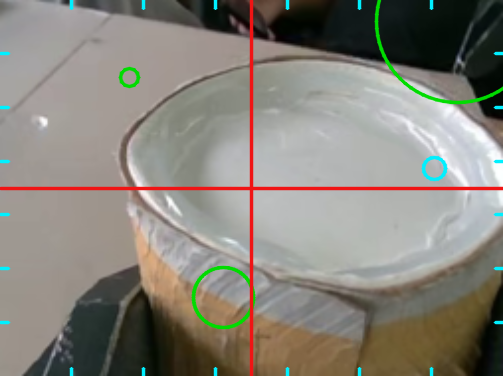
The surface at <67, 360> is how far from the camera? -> It's roughly 6.7 centimeters from the lens.
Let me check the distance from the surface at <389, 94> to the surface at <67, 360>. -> Looks like 6.8 centimeters.
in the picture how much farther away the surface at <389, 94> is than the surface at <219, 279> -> My estimate is 3.4 centimeters.
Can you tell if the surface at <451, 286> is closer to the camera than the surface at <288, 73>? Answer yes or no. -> Yes
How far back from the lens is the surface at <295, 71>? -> 11.1 centimeters, roughly.
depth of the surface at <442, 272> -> Estimated at 6.9 centimeters.
